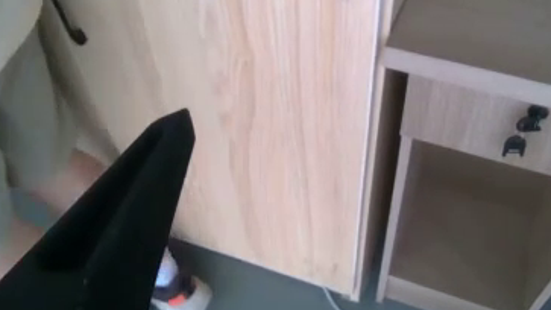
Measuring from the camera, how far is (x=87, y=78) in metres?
0.846

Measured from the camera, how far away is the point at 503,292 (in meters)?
0.960

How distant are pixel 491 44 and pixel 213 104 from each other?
403 millimetres

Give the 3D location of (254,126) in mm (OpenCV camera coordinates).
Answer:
(-30, -41, 745)

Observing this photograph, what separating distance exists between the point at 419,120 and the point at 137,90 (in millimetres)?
450

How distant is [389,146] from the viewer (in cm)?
73.9

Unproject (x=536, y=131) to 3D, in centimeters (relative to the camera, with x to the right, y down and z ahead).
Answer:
(28.9, -2.5, 51.6)

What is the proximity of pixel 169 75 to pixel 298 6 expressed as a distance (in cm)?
27.0

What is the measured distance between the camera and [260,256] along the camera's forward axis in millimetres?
1086

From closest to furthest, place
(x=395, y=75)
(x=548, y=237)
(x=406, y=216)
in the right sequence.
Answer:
(x=395, y=75) < (x=548, y=237) < (x=406, y=216)

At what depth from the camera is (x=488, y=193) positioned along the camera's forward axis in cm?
109.3

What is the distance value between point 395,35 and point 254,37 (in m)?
0.172

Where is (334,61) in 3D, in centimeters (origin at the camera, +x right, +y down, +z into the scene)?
(7.0, -10.9, 57.8)

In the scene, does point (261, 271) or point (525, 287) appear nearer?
point (525, 287)

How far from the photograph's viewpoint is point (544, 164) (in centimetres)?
56.7

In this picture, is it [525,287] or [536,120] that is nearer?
[536,120]

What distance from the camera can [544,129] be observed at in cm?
52.5

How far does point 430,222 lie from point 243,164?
1.566 ft

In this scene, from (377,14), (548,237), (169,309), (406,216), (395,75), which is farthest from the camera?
(169,309)

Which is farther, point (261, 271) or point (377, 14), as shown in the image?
point (261, 271)

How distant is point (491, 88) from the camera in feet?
1.657

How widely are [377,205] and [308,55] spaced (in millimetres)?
355

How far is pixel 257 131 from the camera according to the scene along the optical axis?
0.750 metres
